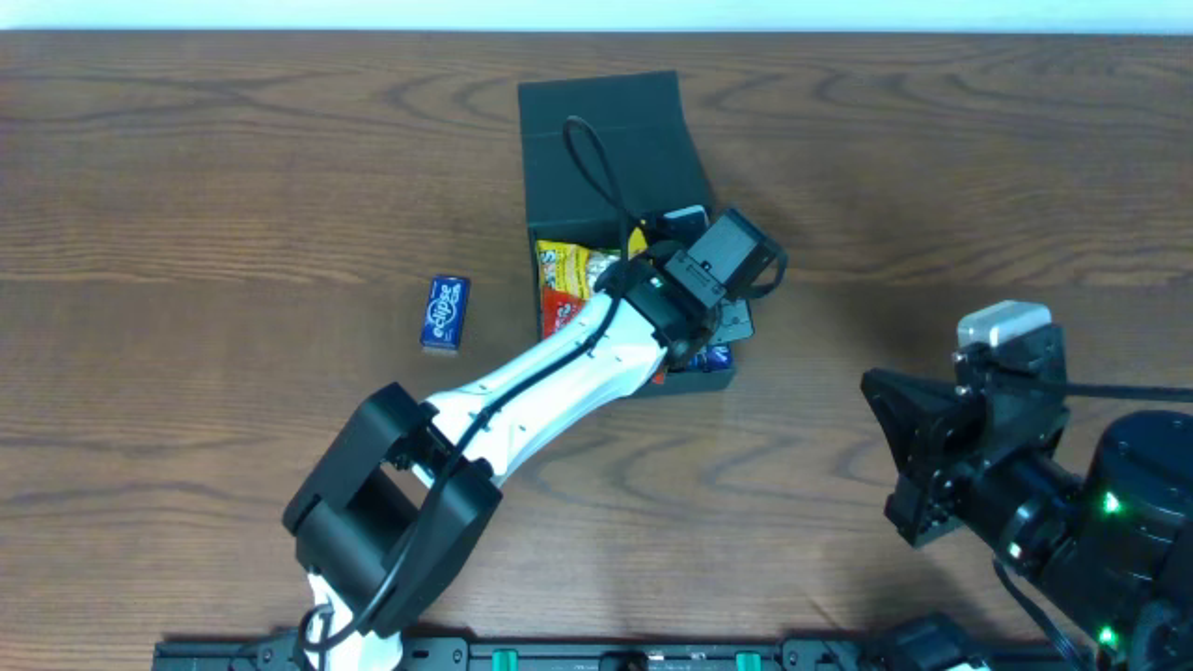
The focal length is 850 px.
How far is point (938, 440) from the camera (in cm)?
46.7
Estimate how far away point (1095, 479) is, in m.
0.365
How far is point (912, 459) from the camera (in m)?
0.504
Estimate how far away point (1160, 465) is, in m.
0.352
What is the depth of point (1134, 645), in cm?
39.8
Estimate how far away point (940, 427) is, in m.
0.464
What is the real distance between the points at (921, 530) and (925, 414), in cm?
6.4
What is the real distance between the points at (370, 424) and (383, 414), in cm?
0.9
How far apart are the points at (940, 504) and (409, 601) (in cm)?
29.4
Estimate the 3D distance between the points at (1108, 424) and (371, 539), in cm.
37.3
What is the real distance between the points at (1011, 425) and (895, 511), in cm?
7.8
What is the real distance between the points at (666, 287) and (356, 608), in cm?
29.4
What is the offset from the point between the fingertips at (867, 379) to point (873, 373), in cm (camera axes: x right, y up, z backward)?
0.0, 0.4, 1.0
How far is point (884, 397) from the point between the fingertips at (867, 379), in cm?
1.6
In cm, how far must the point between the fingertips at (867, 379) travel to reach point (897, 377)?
2.5
